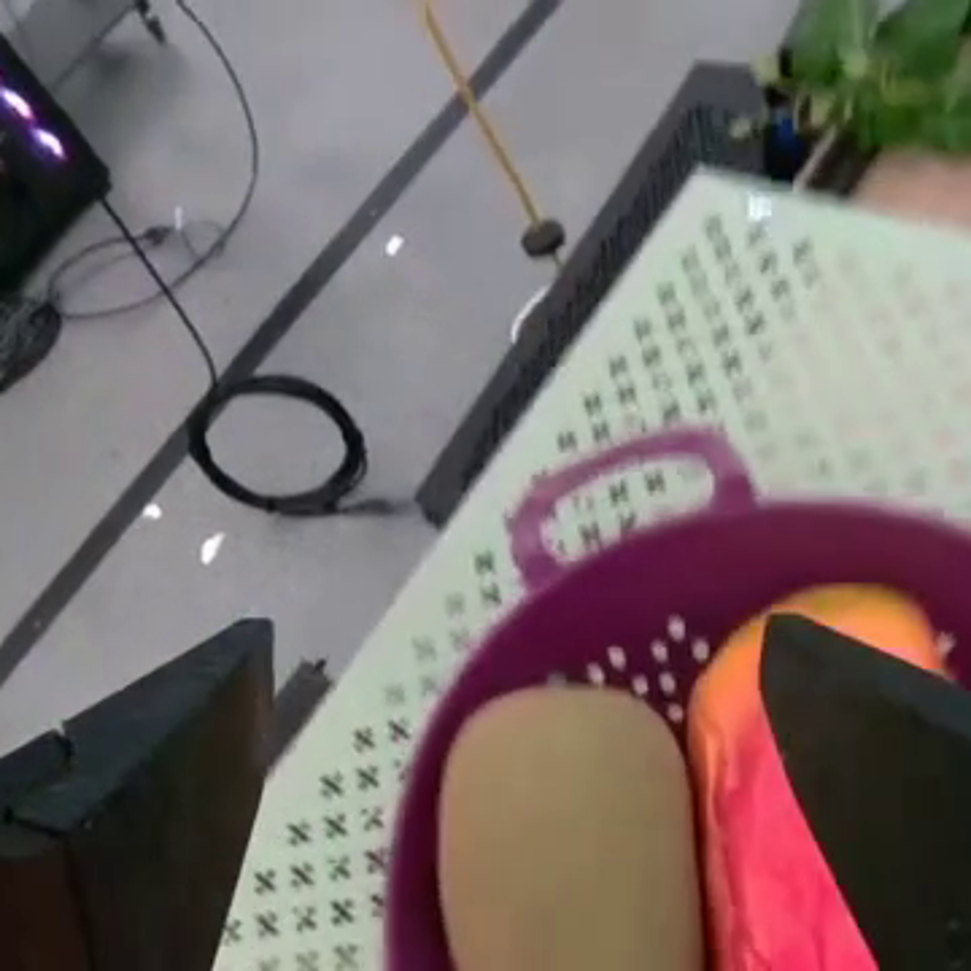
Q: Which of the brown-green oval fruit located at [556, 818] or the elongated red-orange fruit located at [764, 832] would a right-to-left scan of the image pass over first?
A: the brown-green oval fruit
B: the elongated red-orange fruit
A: B
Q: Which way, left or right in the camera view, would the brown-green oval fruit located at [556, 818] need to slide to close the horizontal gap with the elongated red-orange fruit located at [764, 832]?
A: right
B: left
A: A
